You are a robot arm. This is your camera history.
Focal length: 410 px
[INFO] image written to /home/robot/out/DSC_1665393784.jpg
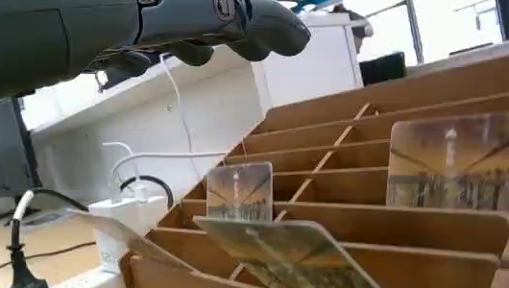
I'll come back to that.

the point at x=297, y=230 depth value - 11.3 centimeters.
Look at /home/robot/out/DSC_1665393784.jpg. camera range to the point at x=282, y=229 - 11.6 centimeters.
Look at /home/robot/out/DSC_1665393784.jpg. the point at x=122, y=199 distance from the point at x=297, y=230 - 30.0 centimeters.
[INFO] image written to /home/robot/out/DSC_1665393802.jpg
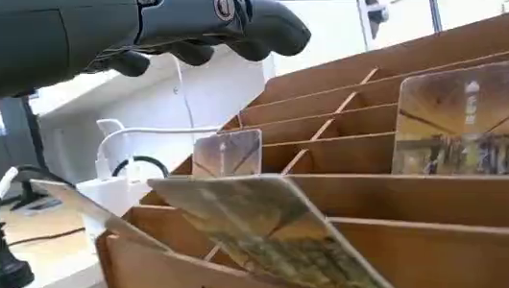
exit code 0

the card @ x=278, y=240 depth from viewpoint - 10.2 centimeters.
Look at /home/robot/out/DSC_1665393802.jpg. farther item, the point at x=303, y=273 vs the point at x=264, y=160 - The point at x=264, y=160.
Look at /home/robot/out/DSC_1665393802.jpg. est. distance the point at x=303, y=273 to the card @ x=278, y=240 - 1.7 centimeters.
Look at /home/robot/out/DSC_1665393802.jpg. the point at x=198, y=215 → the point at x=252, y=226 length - 2.0 centimeters.
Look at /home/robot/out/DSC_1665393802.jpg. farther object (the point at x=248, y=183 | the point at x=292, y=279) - The point at x=292, y=279.
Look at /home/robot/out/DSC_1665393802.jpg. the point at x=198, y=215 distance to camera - 11.5 centimeters.
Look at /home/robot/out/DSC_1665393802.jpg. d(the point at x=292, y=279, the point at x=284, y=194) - 4.9 centimeters.
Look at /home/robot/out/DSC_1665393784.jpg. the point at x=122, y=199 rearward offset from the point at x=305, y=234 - 26.5 centimeters.
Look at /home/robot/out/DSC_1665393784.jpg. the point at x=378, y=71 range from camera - 267.5 centimeters.
